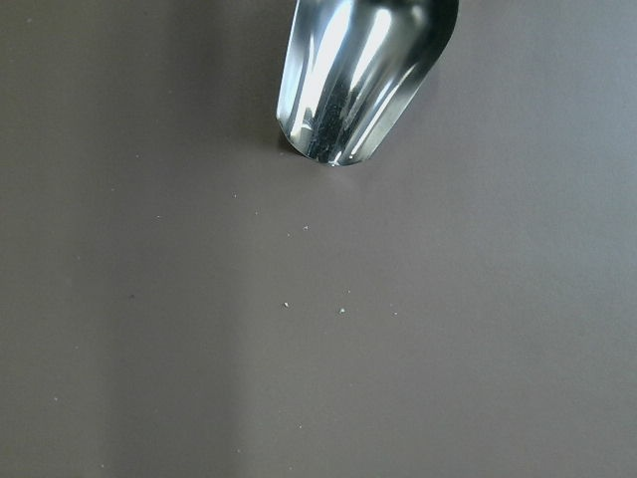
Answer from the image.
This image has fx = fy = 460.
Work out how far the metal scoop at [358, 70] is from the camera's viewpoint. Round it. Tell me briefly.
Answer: 12 in, roughly.
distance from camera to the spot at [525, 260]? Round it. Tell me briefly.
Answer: Depth: 13 in.
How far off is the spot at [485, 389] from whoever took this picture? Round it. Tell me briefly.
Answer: About 13 in from the camera.
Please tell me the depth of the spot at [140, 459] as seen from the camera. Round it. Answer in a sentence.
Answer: It's about 13 in away.
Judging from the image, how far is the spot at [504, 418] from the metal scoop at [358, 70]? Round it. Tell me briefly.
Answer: Approximately 10 in.
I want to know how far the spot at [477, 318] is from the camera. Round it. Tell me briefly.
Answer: 13 in or so.
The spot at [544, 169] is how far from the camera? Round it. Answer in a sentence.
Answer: The depth is 13 in.
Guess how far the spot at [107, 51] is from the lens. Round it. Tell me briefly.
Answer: 12 in or so.
